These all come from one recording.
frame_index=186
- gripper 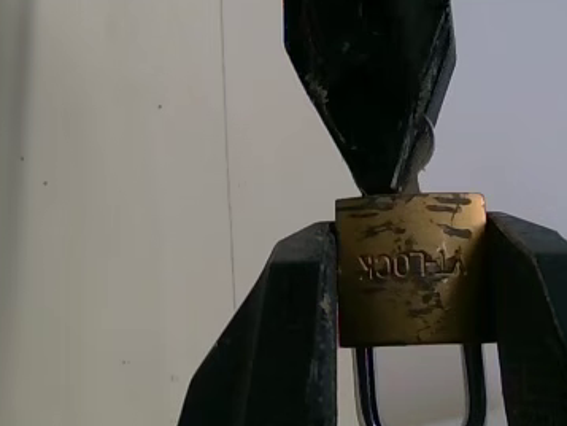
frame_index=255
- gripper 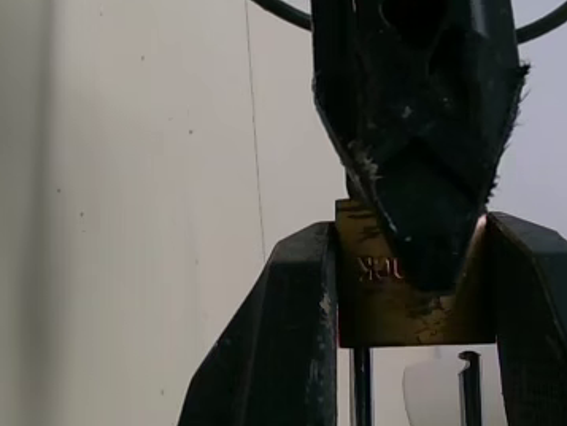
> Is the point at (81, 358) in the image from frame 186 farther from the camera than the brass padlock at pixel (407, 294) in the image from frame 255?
Yep
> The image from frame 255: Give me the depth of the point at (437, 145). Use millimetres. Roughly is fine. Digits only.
74
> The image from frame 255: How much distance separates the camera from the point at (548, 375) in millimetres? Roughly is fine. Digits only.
66
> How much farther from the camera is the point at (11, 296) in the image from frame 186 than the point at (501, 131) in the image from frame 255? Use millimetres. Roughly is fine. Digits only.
144
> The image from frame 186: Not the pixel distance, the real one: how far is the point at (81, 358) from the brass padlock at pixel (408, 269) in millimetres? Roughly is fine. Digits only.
177
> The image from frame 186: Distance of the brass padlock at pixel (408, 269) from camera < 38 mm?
Nope
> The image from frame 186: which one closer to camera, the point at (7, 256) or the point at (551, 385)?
point at (551, 385)
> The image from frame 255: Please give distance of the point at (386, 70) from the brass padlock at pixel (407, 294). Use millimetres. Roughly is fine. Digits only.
34
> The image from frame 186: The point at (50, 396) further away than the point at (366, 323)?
Yep
